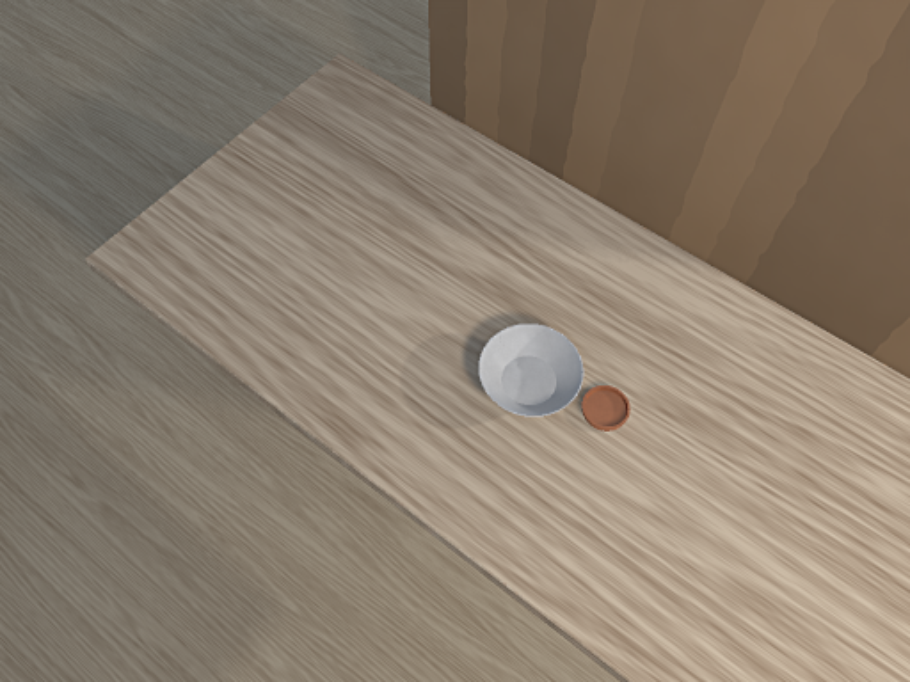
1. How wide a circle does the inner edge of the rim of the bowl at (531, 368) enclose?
12cm.
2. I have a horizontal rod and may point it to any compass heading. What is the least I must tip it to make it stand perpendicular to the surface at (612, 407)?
89 deg.
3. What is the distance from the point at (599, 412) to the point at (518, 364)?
12cm.
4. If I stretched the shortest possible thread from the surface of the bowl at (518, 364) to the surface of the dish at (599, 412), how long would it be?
2cm.
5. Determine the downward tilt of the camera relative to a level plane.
60 deg.
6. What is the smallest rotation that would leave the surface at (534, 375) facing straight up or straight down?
0 deg.
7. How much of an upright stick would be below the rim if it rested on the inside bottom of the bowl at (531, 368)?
3cm.
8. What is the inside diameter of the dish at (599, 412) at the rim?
5cm.
